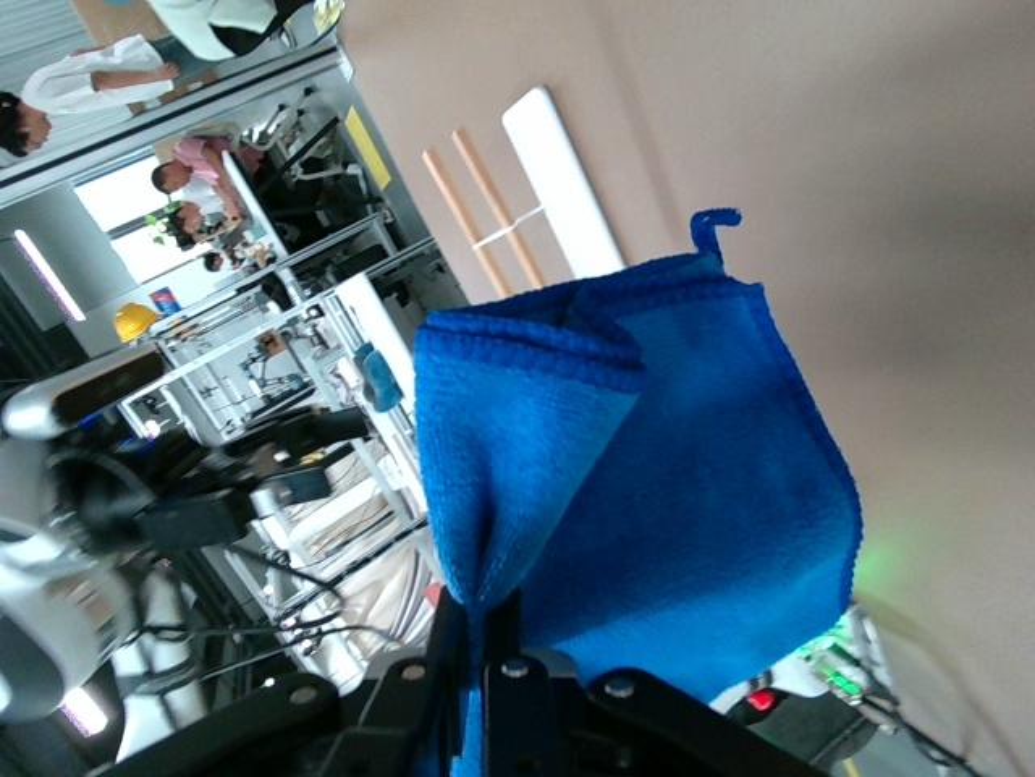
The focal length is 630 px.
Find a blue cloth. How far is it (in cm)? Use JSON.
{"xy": [639, 484], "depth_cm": 16.6}
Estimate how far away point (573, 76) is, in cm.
62.6
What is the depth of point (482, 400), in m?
0.138
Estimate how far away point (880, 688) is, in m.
0.709
